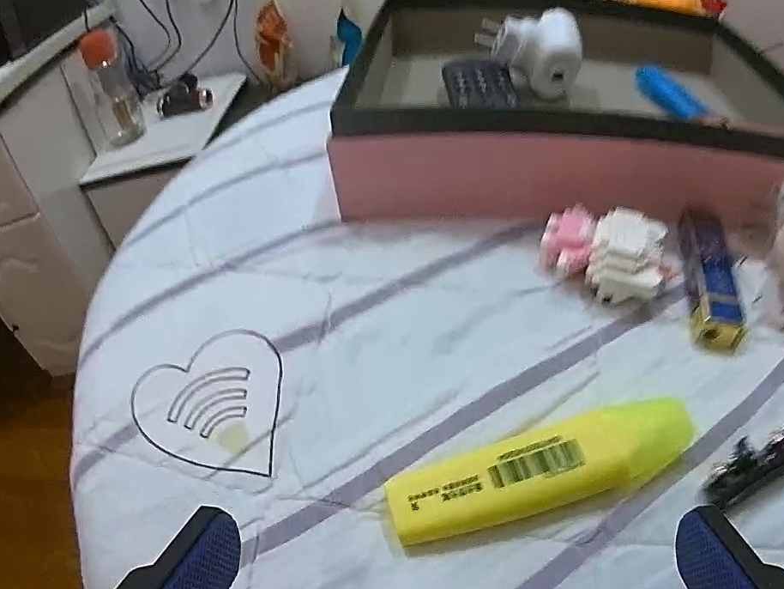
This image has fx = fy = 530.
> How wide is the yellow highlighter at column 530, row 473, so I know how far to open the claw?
2.5 centimetres.
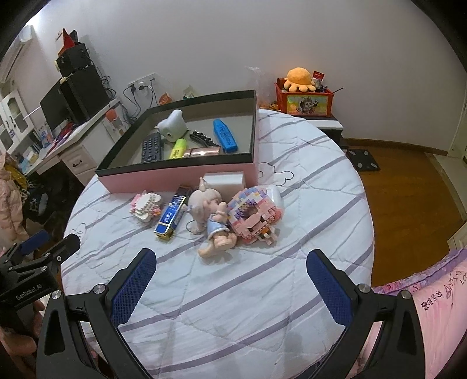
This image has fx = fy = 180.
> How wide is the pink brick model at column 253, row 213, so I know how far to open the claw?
6.4 centimetres.
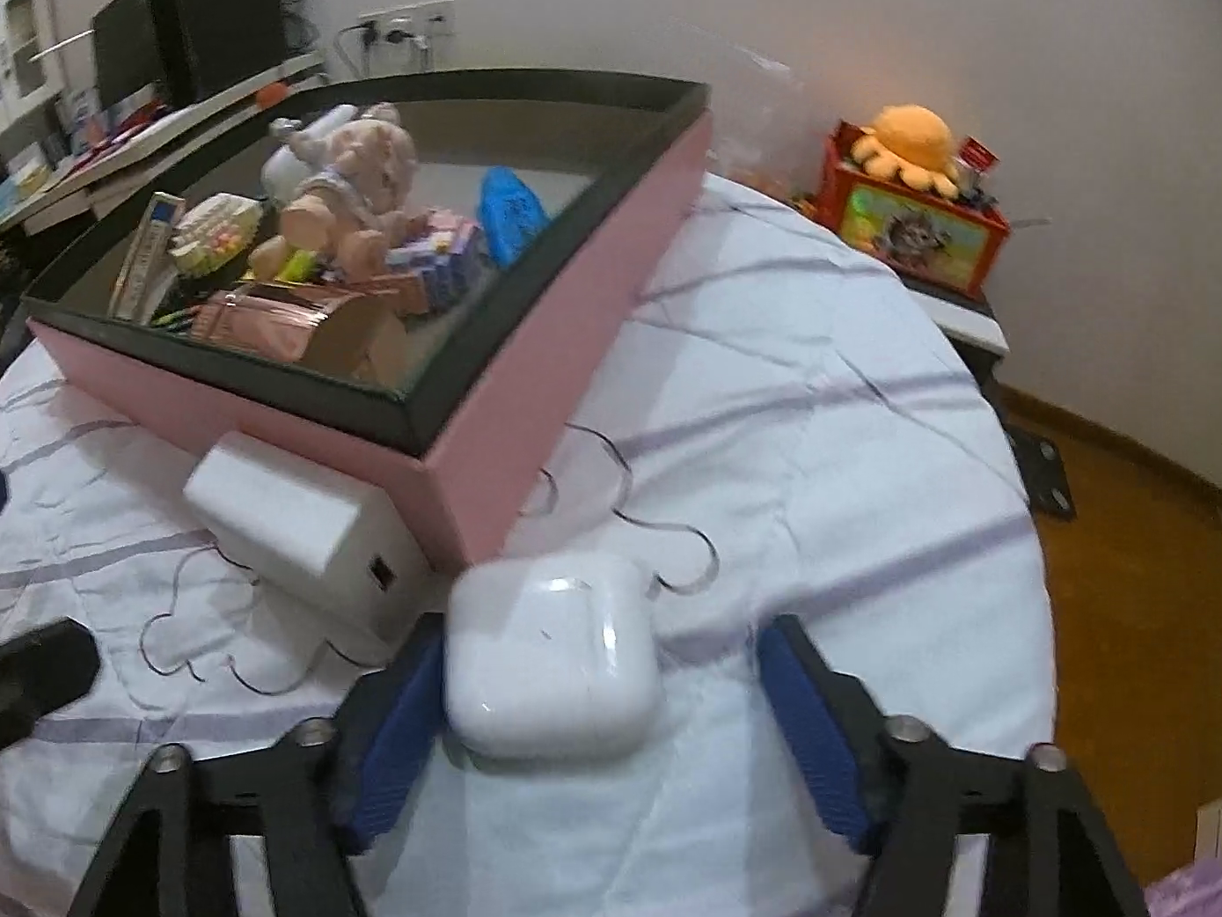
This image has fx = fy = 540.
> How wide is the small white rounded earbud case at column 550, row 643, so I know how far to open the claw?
4.0 centimetres.
